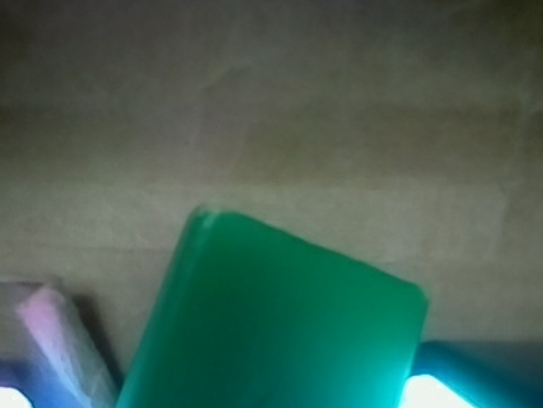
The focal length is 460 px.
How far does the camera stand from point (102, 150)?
80mm

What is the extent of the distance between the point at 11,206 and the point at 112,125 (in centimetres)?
2.4

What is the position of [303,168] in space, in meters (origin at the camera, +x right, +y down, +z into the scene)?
(0.006, -0.006, 0.085)

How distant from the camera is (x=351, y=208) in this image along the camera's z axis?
85 millimetres

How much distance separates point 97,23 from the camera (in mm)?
81

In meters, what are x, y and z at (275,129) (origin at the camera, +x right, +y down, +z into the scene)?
(0.001, -0.013, 0.085)

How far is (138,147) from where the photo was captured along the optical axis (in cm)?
8.1

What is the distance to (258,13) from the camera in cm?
8.5

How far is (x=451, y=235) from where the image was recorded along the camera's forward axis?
86mm

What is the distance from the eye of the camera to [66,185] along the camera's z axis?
3.11 inches

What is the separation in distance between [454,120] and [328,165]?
0.025 meters

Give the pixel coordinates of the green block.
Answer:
(256, 404)

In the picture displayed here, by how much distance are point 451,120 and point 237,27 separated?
0.043 m

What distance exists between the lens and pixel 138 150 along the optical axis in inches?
3.20
